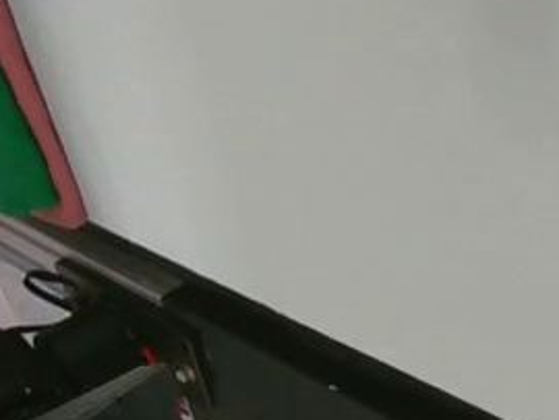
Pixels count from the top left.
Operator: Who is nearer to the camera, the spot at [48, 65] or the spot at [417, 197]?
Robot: The spot at [417, 197]
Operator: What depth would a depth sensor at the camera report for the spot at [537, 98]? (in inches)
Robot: 10.7 inches
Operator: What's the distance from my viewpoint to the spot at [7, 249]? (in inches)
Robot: 31.8 inches
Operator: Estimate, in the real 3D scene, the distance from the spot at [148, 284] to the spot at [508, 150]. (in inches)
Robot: 13.4 inches
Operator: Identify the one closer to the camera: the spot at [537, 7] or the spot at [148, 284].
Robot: The spot at [537, 7]
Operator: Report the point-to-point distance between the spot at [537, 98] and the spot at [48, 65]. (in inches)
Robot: 15.0 inches
